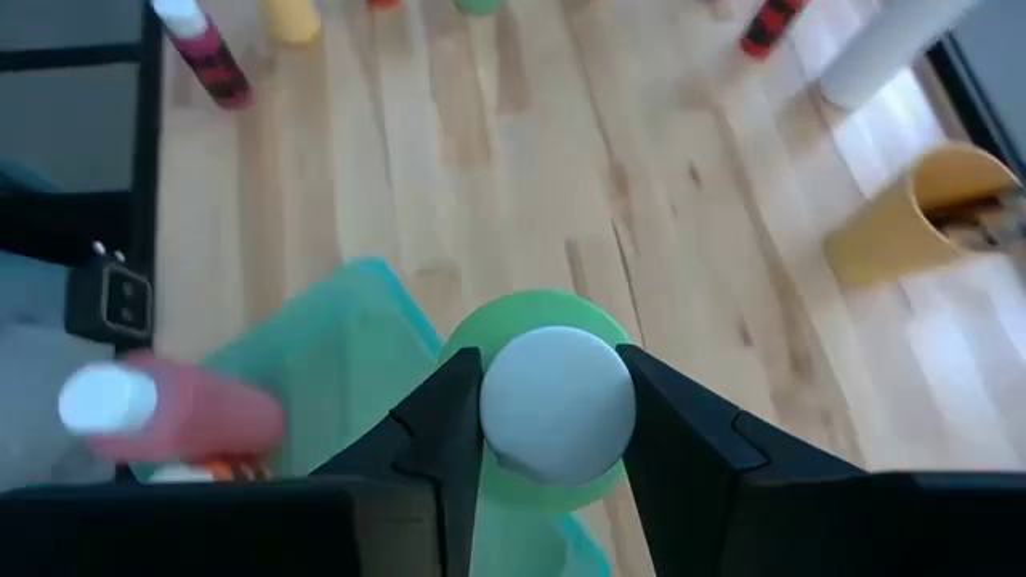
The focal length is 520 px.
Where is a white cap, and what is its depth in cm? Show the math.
Pixel: (108, 393)
Opposite edges: (107, 363), (107, 435)
Size in pixels = 435 − 363 = 72 px
True size ≈ 3.0 cm
Depth = focal length × true size ÷ size in pixels = 520 × 3.0 ÷ 72 = 21.7 cm
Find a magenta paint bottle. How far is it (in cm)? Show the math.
Pixel: (194, 32)
Opposite edges: (188, 62), (221, 37)
Size in pixels = √((221 − 188)² + (62 − 37)²) = 41 px
True size ≈ 3.1 cm
Depth = focal length × true size ÷ size in pixels = 520 × 3.1 ÷ 41 = 39.3 cm
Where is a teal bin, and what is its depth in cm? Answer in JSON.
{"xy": [340, 355], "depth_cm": 38.5}
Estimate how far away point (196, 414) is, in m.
0.250
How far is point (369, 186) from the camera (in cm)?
43.1
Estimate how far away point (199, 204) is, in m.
0.416
